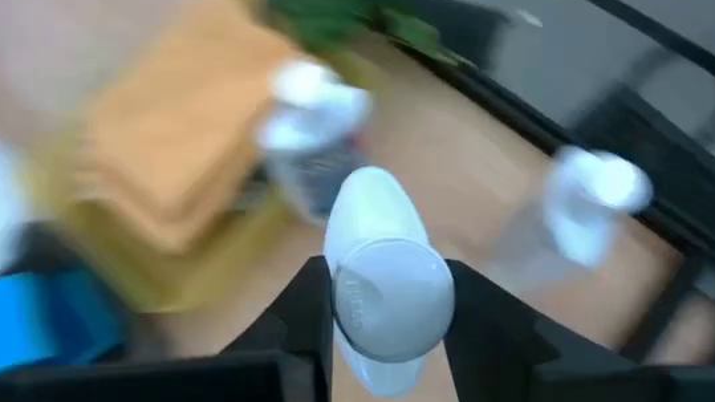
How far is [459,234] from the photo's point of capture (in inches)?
14.63

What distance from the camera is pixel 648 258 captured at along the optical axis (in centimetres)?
35.6

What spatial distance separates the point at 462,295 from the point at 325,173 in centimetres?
18.7

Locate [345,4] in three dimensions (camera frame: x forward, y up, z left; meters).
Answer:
(0.349, 0.160, 0.010)

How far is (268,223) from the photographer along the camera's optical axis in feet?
1.131

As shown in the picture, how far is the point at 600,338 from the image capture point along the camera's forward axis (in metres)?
0.338

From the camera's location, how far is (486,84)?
399mm

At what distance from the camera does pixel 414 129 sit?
16.03 inches

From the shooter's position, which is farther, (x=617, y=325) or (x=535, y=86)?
(x=535, y=86)

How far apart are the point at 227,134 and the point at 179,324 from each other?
16.5 centimetres

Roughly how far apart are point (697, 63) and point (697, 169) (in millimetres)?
118

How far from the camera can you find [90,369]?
0.035 m

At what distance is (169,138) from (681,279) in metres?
0.414

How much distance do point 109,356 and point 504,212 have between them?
0.335m

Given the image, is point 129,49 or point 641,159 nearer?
point 641,159

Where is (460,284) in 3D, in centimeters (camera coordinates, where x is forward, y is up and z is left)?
(8.9, -1.7, -2.1)

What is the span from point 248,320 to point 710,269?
1.210 feet

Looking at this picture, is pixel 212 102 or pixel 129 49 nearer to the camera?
pixel 212 102

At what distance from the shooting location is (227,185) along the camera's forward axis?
0.325 meters

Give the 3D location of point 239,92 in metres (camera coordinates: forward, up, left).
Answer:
(0.336, 0.085, 0.093)

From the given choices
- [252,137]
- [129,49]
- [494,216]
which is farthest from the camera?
[129,49]

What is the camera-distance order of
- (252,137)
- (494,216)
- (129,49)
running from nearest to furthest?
(252,137), (494,216), (129,49)

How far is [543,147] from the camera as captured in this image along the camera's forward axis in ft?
1.276
